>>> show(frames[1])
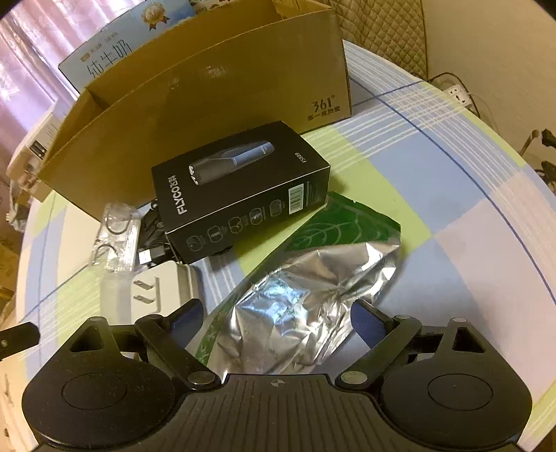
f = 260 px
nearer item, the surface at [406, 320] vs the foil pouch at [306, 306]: The surface at [406, 320].
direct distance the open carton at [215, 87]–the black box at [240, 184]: 0.094 m.
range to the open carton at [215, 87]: 0.187 m.
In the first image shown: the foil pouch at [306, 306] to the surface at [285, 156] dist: 0.115 m.
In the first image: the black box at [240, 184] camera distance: 0.176 m.
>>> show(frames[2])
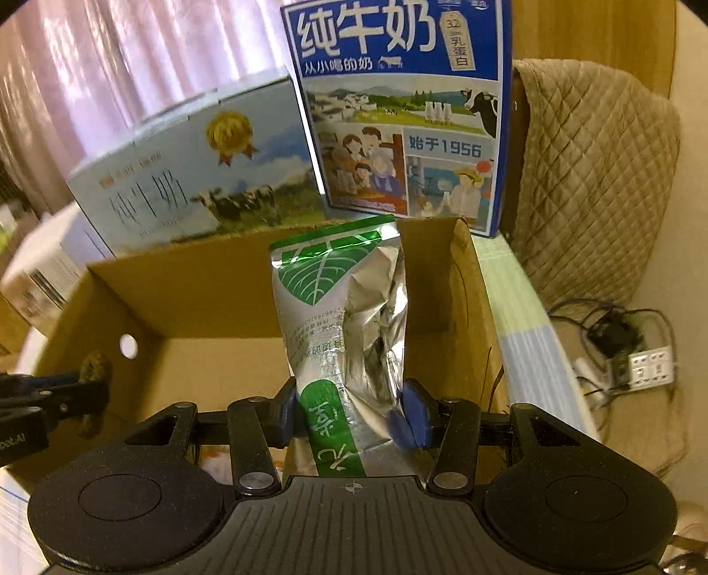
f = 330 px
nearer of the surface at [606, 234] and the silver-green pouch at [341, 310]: The silver-green pouch at [341, 310].
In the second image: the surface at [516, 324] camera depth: 0.286 m.
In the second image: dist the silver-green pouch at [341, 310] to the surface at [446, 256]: 0.108 m.
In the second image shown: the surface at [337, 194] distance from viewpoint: 0.412 m.
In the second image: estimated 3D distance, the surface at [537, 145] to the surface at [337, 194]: 0.279 m.
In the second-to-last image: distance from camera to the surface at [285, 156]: 0.189 m.
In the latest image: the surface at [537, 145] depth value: 0.351 m.
